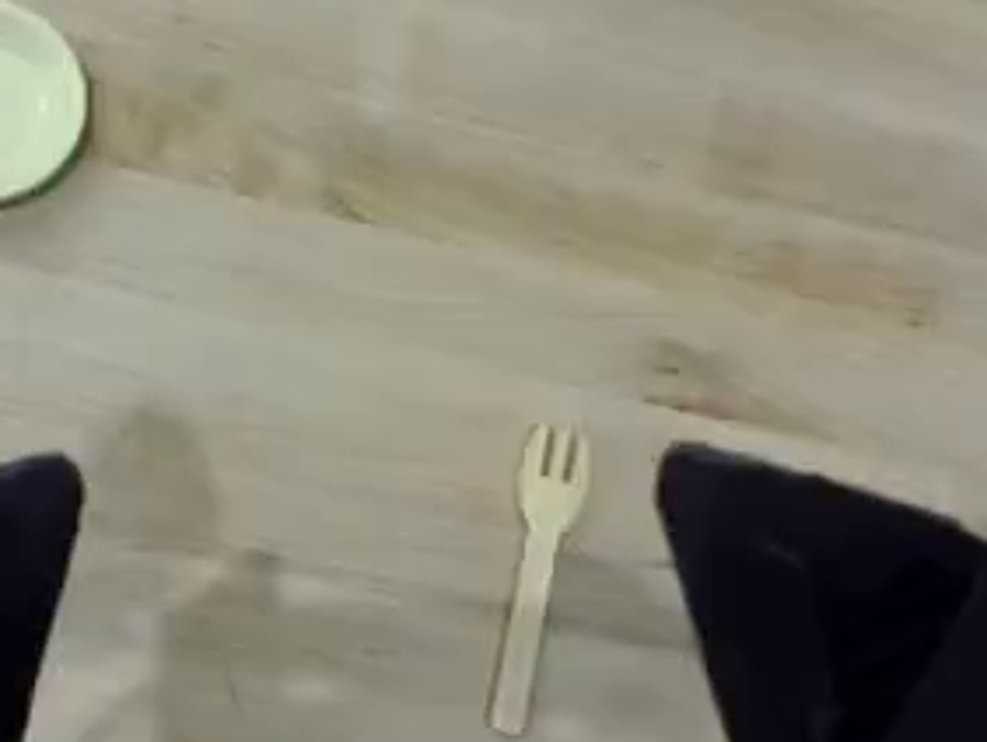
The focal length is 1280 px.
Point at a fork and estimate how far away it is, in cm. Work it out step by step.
Pixel: (558, 456)
Edge pixels: (511, 732), (562, 428)
Size in pixels = sqrt((562 - 511)^2 + (732 - 428)^2) = 308 px
Actual size ≈ 11.3 cm
Depth = focal length * actual size / size in pixels = 1280 * 11.3 / 308 = 47.0 cm
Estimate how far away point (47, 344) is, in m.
0.466
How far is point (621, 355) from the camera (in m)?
0.493
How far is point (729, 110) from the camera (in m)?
0.519
